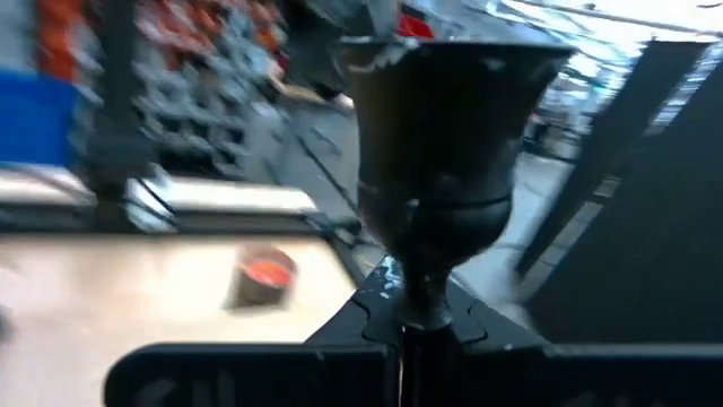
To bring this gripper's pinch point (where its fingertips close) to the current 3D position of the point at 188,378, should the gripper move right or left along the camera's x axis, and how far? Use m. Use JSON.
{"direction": "left", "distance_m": 0.027}

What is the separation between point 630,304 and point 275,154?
2.504 m

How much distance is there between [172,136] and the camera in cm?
201.8

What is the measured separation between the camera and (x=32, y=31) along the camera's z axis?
6.217 feet

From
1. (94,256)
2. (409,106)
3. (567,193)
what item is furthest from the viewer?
(567,193)

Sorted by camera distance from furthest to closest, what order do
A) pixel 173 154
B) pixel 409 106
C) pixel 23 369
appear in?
1. pixel 173 154
2. pixel 23 369
3. pixel 409 106

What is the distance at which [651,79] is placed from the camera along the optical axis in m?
2.039

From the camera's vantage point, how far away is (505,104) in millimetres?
62

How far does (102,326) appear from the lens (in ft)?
1.355

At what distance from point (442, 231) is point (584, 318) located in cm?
242.7

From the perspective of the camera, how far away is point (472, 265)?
2747 millimetres

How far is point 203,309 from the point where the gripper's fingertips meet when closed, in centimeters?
45.1

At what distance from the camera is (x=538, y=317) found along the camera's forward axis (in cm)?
235.5

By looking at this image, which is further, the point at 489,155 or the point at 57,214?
the point at 57,214

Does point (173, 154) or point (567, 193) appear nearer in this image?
point (173, 154)

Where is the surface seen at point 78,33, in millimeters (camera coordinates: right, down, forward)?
(-1531, -930, 1958)

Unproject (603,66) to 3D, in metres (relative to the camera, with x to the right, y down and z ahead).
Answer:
(2.820, -1.642, 4.266)

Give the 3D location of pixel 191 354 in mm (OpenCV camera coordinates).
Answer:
(-17, 14, 35)

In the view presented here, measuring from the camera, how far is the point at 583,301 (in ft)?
6.870

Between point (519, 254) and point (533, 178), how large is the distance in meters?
2.031

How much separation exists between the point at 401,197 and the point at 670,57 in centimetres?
262.9

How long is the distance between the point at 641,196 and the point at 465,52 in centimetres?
238.3

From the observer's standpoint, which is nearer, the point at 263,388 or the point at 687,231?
the point at 263,388

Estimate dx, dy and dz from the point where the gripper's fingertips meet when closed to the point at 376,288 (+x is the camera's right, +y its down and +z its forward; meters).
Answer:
(-0.008, 0.000, -0.029)

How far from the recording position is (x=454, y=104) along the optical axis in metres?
0.061

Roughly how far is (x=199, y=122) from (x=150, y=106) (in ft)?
0.801

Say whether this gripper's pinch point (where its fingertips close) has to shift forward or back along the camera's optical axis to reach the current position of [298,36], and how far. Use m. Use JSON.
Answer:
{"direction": "forward", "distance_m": 0.079}
